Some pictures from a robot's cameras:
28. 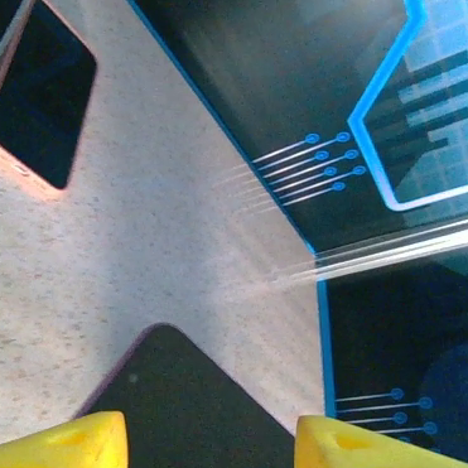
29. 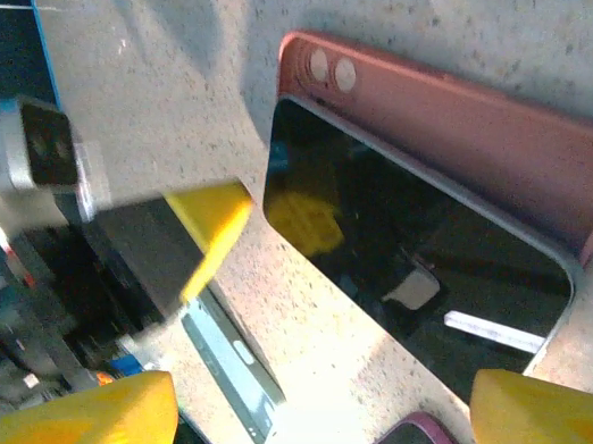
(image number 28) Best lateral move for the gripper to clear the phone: right.
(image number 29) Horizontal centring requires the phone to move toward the left.
